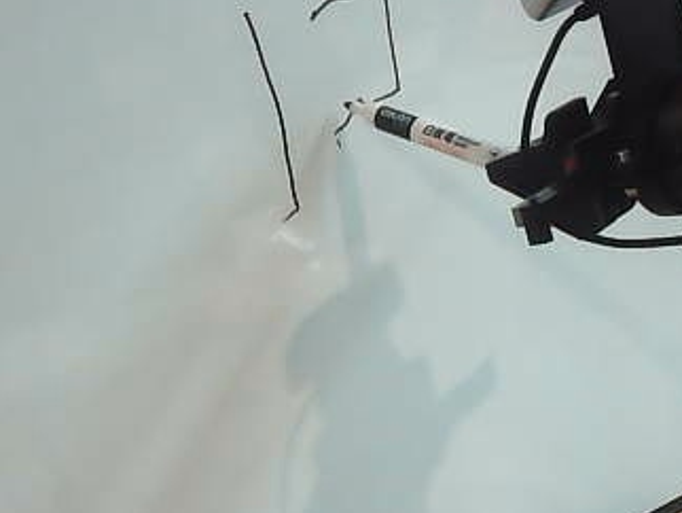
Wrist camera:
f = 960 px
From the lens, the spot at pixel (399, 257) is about 25.2 inches away.
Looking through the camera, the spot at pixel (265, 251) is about 23.6 inches away.
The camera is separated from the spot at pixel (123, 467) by 23.1 inches.
